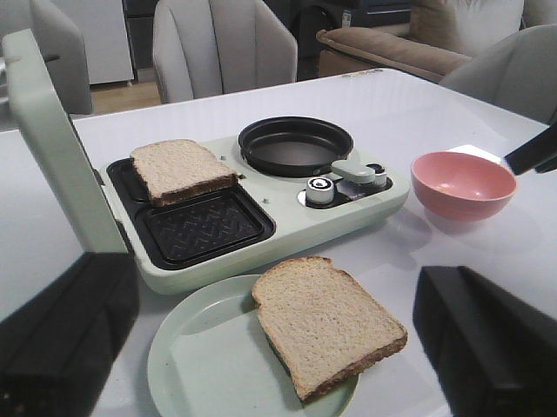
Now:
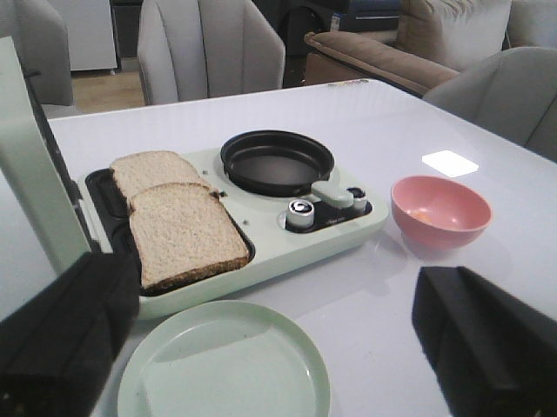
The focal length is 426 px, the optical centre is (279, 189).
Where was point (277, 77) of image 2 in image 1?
[290, 73]
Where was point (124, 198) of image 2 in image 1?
[145, 183]
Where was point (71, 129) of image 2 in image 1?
[92, 129]
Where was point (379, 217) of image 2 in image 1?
[400, 192]
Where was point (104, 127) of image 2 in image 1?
[124, 124]
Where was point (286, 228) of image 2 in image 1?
[306, 205]
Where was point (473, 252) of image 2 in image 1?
[499, 223]
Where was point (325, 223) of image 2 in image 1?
[346, 199]
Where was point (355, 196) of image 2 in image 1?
[376, 172]
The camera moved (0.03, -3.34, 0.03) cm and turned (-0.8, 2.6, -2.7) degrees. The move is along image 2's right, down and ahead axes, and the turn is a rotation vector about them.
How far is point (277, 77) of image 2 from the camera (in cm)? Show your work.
Match in image 1: (290, 73)
Lens distortion: small
Corrected for the turn = (290, 73) rotated by (0.8, -2.6, 2.7) degrees = (276, 67)
Disparity in y = 67 − 77 = -10 px
Pixels from centre = 67 − 189 = -122 px
Depth = (focal length × move down − pixels from centre × move ahead) ÷ disparity = (426 × (-3.34) − (-122) × 0.03) ÷ (-10) = (-1422.84 − (-3.66)) ÷ (-10) = -1419.18 ÷ (-10) = 141.9 cm
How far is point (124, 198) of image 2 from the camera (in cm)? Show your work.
Match in image 1: (145, 183)
Lens distortion: small
Corrected for the turn = (145, 183) rotated by (0.8, -2.6, 2.7) degrees = (124, 170)
Disparity in y = 170 − 198 = -28 px
Pixels from centre = 170 − 189 = -19 px
Depth = (focal length × move down − pixels from centre × move ahead) ÷ disparity = (426 × (-3.34) − (-19) × 0.03) ÷ (-28) = (-1422.84 − (-0.57)) ÷ (-28) = -1422.27 ÷ (-28) = 50.8 cm
